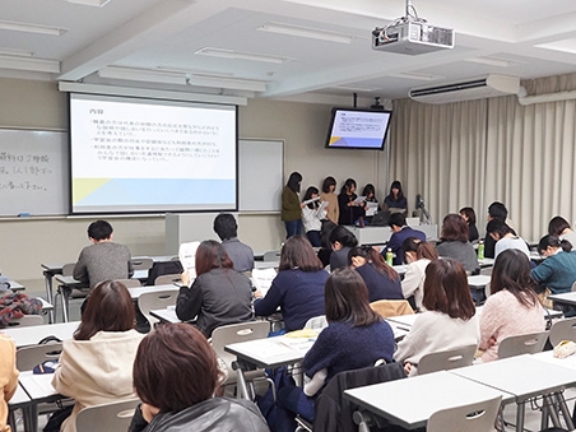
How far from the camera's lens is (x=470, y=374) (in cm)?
297

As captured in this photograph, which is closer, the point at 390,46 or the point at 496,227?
the point at 390,46

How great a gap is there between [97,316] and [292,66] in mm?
6133

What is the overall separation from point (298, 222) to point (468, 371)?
7.46 meters

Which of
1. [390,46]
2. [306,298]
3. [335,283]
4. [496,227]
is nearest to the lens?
[335,283]

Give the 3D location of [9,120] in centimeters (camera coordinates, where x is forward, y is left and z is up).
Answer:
(826, 349, 119)

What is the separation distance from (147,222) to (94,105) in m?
1.78

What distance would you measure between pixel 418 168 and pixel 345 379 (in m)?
8.85

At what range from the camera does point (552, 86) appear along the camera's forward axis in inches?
359

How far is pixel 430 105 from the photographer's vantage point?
432 inches

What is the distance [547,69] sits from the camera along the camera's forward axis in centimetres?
862

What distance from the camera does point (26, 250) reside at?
27.7 feet

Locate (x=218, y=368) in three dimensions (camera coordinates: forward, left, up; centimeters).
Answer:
(184, 19, -43)

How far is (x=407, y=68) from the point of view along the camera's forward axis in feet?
26.9

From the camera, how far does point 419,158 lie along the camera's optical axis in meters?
11.2

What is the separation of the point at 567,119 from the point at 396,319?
5.93 m

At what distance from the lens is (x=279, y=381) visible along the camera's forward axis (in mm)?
3539

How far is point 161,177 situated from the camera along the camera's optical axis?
29.9ft

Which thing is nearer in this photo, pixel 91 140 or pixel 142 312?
pixel 142 312

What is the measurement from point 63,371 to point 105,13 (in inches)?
155

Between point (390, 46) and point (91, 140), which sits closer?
point (390, 46)

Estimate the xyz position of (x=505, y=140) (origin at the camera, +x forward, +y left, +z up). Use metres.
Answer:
(9.89, -3.15, 1.09)

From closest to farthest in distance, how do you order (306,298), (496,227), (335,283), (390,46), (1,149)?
1. (335,283)
2. (306,298)
3. (390,46)
4. (496,227)
5. (1,149)
